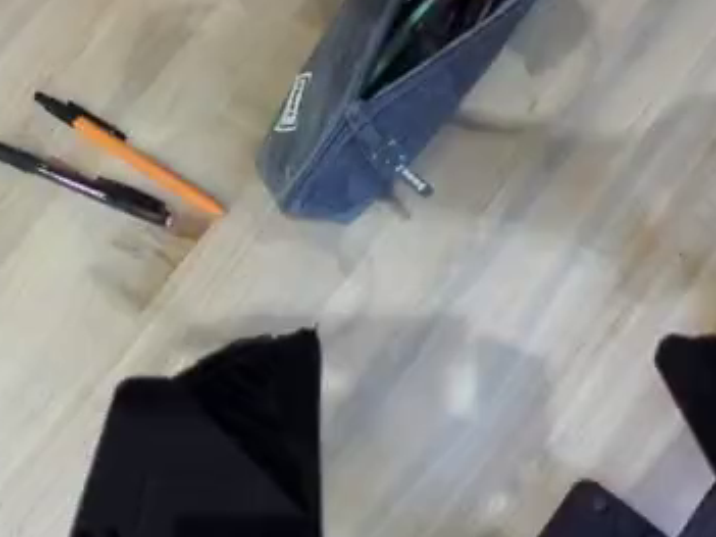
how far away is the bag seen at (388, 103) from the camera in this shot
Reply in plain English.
I'd say 40.9 centimetres.

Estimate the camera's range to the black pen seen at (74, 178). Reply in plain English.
About 47.6 centimetres.

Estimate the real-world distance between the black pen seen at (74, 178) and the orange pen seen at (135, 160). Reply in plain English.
Around 4.1 centimetres, point to point.

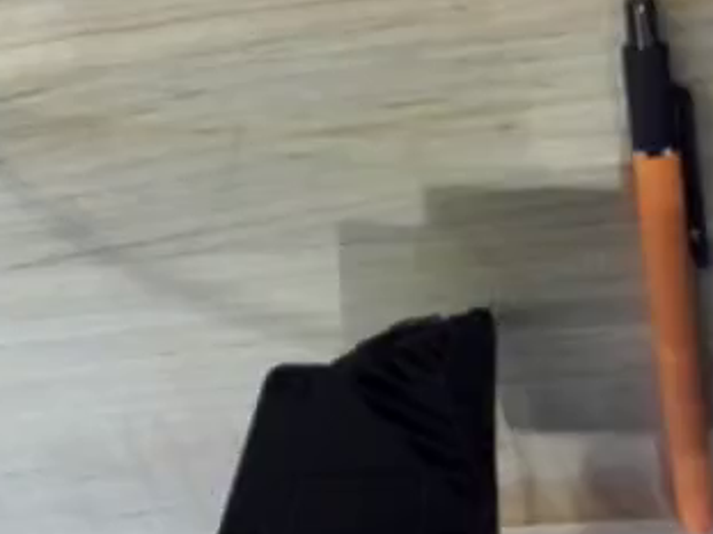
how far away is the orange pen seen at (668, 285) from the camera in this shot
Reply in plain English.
I'd say 18.7 centimetres.

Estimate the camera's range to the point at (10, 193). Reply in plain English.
About 22.0 centimetres.

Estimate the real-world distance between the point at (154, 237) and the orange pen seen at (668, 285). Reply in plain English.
Around 12.6 centimetres, point to point.

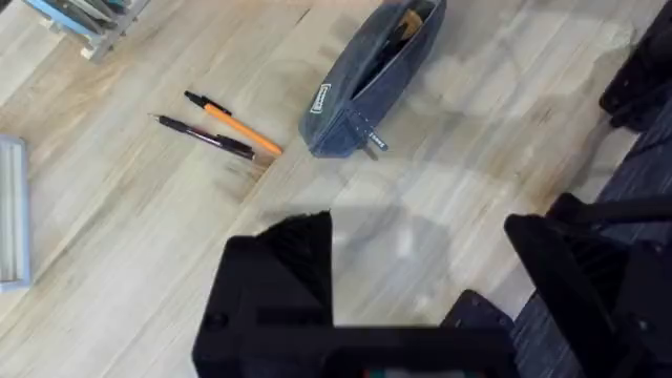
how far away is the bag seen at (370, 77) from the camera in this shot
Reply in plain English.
I'd say 42.1 centimetres.

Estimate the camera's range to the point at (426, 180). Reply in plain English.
About 48.8 centimetres.

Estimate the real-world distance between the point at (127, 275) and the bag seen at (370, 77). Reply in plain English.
Around 37.3 centimetres, point to point.

